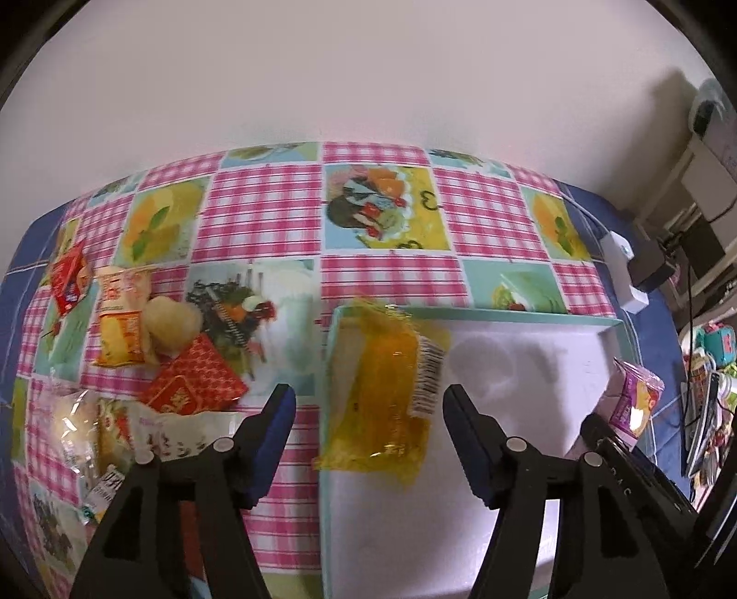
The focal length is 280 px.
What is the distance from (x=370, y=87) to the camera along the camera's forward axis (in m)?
0.249

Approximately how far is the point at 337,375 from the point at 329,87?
290 millimetres

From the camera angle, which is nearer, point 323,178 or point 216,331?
point 216,331

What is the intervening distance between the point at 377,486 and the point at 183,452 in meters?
0.124

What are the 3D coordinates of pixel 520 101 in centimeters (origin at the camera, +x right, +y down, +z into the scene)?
(19.1, -25.4, 25.5)

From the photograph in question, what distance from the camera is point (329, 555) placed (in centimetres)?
11.1

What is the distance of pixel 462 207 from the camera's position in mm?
278

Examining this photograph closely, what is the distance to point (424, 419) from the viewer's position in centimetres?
13.7

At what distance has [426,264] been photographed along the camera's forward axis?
240 mm

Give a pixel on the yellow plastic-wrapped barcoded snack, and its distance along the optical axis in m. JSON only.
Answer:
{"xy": [385, 392], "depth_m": 0.138}

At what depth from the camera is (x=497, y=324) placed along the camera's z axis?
0.202 m

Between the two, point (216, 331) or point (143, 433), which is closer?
point (143, 433)

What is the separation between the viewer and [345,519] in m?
0.137

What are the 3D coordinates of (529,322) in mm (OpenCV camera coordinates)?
(130, 17, 203)

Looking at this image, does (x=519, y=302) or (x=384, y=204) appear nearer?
(x=519, y=302)

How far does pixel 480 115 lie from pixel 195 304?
1.222 feet

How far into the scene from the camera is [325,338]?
200 millimetres

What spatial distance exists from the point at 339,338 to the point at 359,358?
18 mm
